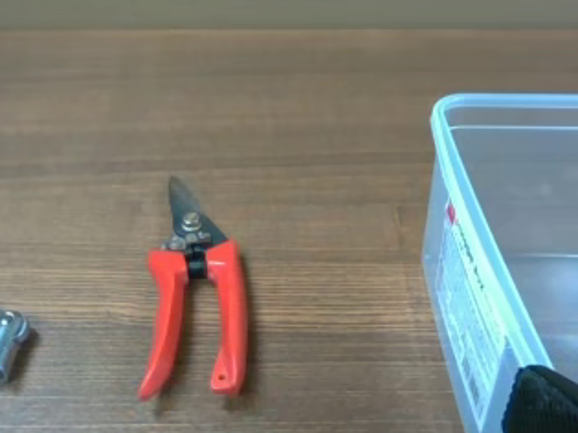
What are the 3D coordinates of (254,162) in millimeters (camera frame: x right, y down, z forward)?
(-26, -39, 425)

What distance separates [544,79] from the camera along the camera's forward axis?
531mm

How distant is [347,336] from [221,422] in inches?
3.10

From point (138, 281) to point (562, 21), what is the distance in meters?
0.52

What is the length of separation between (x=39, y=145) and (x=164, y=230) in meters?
0.14

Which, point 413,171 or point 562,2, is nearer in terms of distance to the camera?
point 413,171

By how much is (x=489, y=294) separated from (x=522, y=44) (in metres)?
0.46

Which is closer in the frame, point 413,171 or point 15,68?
point 413,171

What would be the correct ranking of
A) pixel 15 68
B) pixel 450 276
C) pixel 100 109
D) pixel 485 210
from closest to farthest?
pixel 450 276 < pixel 485 210 < pixel 100 109 < pixel 15 68

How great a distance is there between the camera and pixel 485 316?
0.685ft

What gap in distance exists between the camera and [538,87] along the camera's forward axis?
519 millimetres

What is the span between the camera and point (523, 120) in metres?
0.29

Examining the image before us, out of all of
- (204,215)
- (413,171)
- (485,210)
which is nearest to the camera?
(485,210)

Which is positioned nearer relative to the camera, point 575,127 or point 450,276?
point 450,276

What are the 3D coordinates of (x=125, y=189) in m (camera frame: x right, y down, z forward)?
(-0.111, -0.018, 0.396)

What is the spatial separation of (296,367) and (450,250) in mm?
93

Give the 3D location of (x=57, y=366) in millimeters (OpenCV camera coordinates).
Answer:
(-114, 74, 287)

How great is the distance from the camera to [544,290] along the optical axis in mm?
338

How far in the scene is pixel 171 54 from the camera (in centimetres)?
55.5

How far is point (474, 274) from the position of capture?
21.8 centimetres

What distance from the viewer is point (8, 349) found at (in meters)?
0.28

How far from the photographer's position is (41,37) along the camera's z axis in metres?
0.58

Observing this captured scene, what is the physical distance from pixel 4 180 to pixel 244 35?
0.958ft
